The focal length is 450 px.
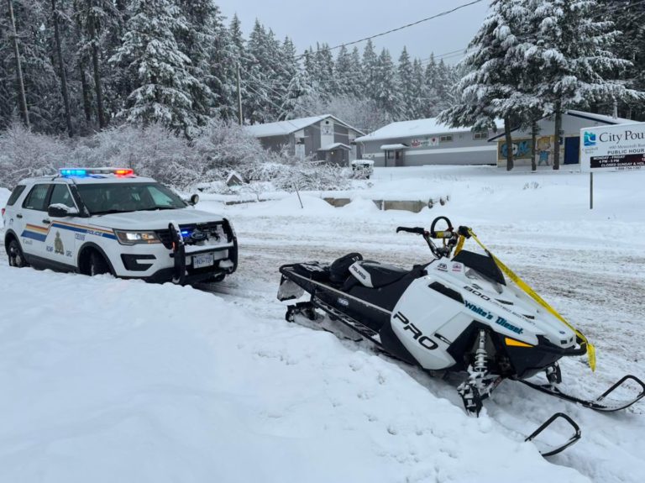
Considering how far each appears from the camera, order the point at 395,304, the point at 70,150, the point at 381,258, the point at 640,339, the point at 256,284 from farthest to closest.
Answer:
the point at 70,150
the point at 381,258
the point at 256,284
the point at 640,339
the point at 395,304

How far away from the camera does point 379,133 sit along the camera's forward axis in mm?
48969

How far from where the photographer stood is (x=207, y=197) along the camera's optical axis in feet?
62.1

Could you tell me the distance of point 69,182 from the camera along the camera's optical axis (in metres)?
7.13

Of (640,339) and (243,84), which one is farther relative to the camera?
(243,84)

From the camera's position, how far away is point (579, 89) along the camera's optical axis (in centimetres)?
2548

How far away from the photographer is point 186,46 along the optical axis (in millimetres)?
34125

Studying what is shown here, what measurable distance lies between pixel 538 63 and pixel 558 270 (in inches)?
908

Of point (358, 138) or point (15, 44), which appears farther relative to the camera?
point (358, 138)

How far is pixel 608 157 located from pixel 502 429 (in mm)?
12394

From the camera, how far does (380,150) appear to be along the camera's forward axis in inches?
1921

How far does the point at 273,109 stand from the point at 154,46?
33.6m

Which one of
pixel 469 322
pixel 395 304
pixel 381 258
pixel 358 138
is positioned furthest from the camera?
pixel 358 138

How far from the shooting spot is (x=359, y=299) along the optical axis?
428 centimetres

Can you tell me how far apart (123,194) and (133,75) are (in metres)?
28.7

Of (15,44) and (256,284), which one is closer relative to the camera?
(256,284)

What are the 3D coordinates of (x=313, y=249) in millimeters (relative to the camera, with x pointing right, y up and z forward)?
(-190, -163, 9797)

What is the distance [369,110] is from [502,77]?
1659 inches

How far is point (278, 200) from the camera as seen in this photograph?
1764cm

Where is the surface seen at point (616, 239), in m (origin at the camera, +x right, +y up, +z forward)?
(6.11, 0.03, 9.46)

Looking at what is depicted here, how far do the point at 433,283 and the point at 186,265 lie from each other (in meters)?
3.83

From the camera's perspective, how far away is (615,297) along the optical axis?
19.8 feet

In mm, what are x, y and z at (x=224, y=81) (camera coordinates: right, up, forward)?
(-9171, 14957, 42625)
